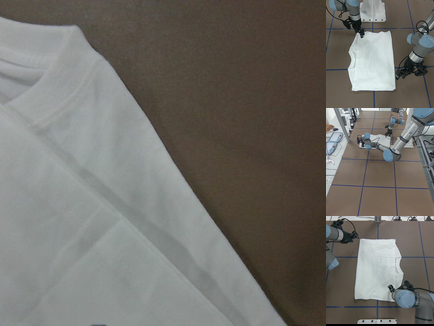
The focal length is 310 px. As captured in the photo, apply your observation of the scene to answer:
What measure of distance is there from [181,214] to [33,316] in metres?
0.10

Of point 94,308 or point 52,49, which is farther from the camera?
point 52,49

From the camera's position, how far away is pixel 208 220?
0.16 meters

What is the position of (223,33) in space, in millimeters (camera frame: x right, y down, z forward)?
(34, -73, 174)

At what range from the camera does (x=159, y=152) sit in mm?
172

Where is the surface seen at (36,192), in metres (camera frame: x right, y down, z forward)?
(-0.073, 0.017, 0.184)

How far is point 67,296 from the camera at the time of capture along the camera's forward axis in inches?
6.84

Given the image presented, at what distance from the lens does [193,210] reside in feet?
0.54

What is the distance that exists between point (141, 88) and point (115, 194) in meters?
0.06

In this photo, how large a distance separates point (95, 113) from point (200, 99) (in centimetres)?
6.1

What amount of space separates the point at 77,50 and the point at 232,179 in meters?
0.12

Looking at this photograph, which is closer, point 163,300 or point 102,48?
point 163,300

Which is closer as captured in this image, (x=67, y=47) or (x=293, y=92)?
(x=293, y=92)

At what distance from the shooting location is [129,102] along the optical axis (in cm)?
17.9

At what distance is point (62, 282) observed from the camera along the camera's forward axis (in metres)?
0.17

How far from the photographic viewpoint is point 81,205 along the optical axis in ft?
0.58

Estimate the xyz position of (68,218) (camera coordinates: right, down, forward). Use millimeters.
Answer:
(-53, 31, 178)

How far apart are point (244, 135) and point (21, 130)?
0.427 feet

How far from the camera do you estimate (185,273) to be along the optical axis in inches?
6.37

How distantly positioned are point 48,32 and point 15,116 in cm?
5.5

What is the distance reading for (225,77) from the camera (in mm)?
171
